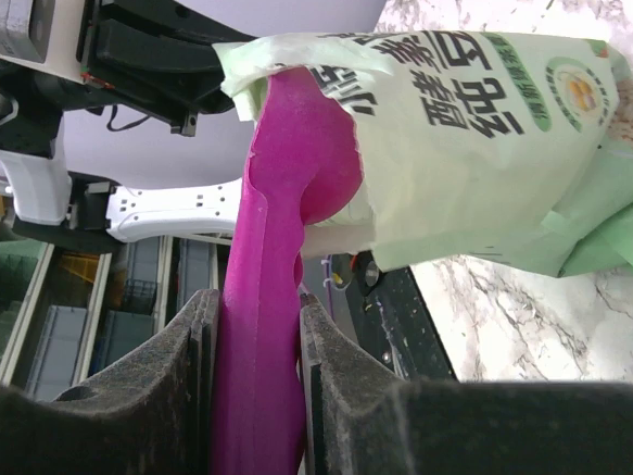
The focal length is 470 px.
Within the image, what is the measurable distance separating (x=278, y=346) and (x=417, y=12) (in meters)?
0.566

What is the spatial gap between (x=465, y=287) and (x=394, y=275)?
0.121m

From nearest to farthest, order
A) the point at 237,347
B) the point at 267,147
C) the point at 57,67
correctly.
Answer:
the point at 237,347, the point at 267,147, the point at 57,67

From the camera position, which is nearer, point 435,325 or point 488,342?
point 488,342

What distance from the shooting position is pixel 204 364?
100 millimetres

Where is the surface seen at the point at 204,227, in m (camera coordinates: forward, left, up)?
(0.575, 0.139, 0.012)

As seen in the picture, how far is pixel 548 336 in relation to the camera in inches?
13.30

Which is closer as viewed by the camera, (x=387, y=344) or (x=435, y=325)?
(x=435, y=325)

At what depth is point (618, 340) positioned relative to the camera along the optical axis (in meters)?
0.292

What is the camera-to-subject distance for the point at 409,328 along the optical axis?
49.3 cm

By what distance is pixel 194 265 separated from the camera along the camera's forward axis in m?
2.707

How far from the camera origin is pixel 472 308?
1.351ft

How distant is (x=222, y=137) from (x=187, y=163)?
8.4 centimetres

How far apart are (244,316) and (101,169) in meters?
0.808

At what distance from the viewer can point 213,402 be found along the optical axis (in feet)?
0.341

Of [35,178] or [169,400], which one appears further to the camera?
[35,178]

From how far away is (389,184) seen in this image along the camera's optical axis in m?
0.193

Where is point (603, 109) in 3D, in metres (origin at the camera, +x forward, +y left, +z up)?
(0.250, -0.145, 0.065)

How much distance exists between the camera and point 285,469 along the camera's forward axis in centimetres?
9.4

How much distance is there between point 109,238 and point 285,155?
0.497m

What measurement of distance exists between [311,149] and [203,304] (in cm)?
7.2

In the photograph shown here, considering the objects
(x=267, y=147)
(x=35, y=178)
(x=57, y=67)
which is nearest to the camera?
(x=267, y=147)

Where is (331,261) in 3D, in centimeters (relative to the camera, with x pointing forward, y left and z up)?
(69.6, -2.1, -3.5)
